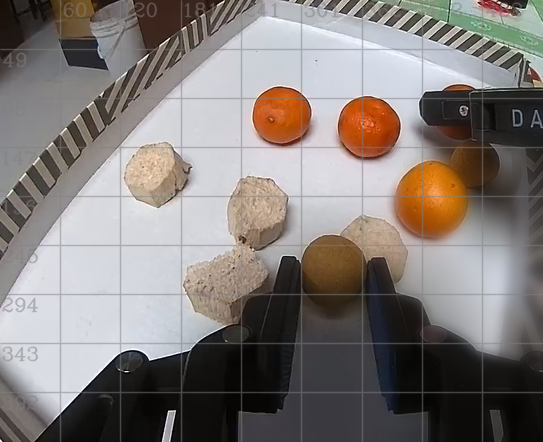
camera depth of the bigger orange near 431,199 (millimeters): 137
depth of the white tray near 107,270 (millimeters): 151
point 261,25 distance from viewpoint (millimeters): 263
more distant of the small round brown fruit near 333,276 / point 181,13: point 181,13
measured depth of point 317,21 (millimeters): 254
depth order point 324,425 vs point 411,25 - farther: point 411,25
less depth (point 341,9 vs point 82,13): point 341,9
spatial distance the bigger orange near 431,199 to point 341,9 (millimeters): 188
